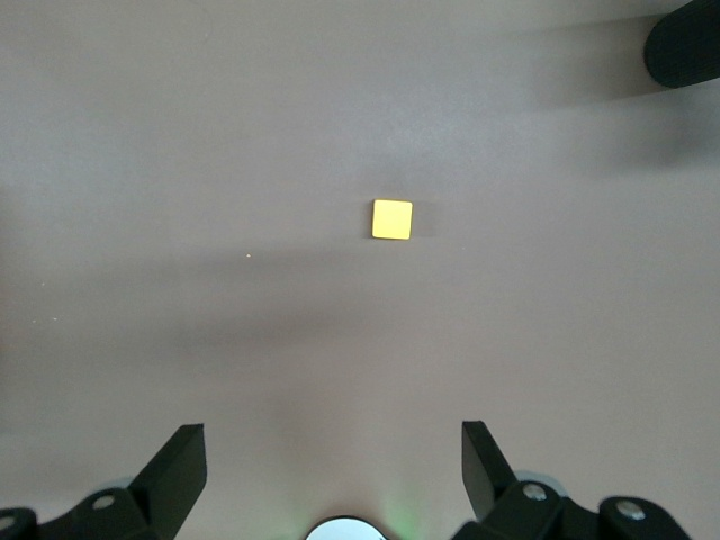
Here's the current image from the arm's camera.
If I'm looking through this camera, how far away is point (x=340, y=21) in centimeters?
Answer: about 57.2 cm
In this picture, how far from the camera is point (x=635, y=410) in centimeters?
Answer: about 67.6 cm
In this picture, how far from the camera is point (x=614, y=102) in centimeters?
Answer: about 59.0 cm
